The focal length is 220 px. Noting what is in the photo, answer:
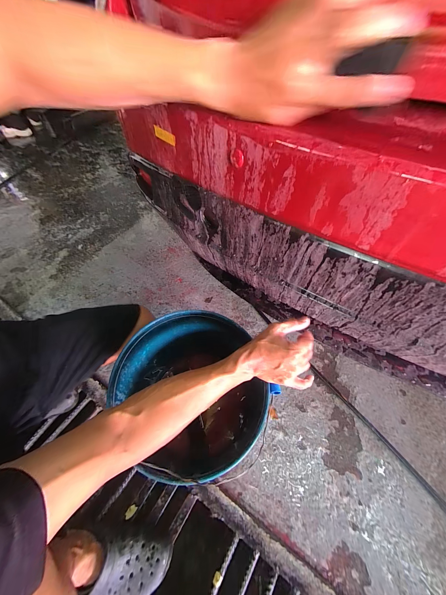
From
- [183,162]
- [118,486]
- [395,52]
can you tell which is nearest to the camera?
[395,52]

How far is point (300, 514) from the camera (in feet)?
1.81

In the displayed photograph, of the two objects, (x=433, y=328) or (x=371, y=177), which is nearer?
(x=371, y=177)

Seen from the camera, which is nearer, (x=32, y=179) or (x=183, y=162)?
(x=183, y=162)

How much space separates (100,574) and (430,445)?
90.2cm

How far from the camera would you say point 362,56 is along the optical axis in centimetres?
19.7

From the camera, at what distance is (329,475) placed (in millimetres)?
594

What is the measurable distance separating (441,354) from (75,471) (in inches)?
20.58

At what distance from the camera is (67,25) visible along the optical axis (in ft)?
0.70

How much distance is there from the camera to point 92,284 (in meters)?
0.96

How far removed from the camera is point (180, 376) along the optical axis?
1.183ft

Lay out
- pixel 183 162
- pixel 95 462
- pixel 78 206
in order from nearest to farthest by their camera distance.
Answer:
pixel 95 462, pixel 183 162, pixel 78 206

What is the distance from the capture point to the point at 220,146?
0.32 m

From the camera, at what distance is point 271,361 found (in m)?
0.38

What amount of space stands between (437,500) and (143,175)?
121.3cm

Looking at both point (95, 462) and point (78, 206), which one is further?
point (78, 206)

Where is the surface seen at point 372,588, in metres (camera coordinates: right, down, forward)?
(0.345, 0.673, 0.498)

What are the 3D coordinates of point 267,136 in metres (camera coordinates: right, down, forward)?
(0.058, -0.206, 0.276)

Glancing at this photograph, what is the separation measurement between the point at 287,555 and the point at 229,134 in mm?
881

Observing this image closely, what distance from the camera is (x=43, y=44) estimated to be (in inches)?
8.26

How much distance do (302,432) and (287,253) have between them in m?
0.57

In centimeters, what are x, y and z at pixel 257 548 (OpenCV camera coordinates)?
(8.3, 60.9, 52.4)

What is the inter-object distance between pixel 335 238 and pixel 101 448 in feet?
1.32
